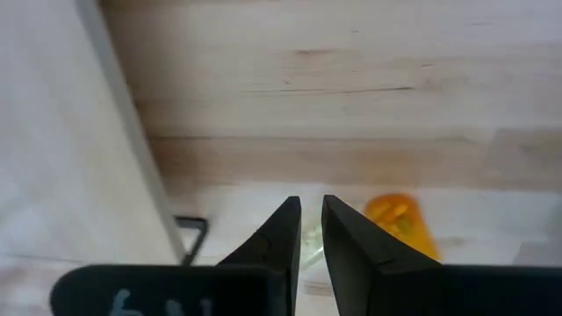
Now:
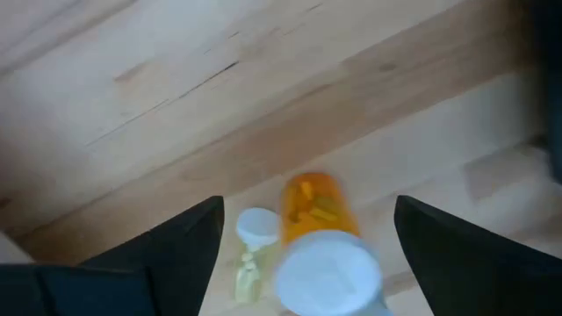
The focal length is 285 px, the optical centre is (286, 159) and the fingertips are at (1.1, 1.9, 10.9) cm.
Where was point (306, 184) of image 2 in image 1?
[404, 206]
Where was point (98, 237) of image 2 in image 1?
[194, 165]
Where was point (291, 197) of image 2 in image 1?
[381, 209]
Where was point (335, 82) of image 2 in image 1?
[475, 140]
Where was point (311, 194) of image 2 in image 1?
[400, 214]
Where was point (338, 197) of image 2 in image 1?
[418, 224]
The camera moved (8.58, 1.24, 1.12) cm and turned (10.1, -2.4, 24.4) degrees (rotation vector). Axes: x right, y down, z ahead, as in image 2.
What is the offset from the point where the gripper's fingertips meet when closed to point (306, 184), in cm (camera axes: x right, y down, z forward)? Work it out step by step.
Same point in image 1: (404, 206)
Lens distortion: small
Without the rotation = (404, 206) rotated by (-10.1, 2.4, -24.4) degrees = (442, 200)
Disparity in x = 442 − 306 = 136 px
Pixels from centre = 442 − 286 = 156 px
Depth = (focal length × move right − pixels from centre × move ahead) ÷ disparity = (285 × 8.58 − 156 × 1.12) ÷ 136 = (2445.3 − 174.72) ÷ 136 = 2270.58 ÷ 136 = 16.7 cm
Right of the camera = (x − centre x) × depth ÷ focal length = (306 − 286) × 16.7 ÷ 285 = 1.2 cm
Down from the camera = (y − centre y) × depth ÷ focal length = (184 − 159) × 16.7 ÷ 285 = 1.5 cm
Offset = (right, down, depth) − fingertips = (1.2, 1.5, 16.7) − (1.1, 1.9, 10.9) = (0.1, -0.4, 5.8) cm
Between the fingers? no
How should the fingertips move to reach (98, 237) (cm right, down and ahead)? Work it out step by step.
Same point in image 1: (194, 165)
Lens distortion: small
Without the rotation = (194, 165) rotated by (-10.1, 2.4, -24.4) degrees = (226, 250)
Disparity in x = 226 − 98 = 128 px
Pixels from centre = 226 − 286 = -60 px
Depth = (focal length × move right − pixels from centre × move ahead) ÷ disparity = (285 × 8.58 − (-60) × 1.12) ÷ 128 = (2445.3 − (-67.2)) ÷ 128 = 2512.5 ÷ 128 = 19.6 cm
Right of the camera ≈ -13.0 cm
Down from the camera ≈ 5.5 cm
Offset = (right, down, depth) − fingertips = (-13.0, 5.5, 19.6) − (1.1, 1.9, 10.9) = (-14.1, 3.6, 8.7) cm
Between the fingers? no
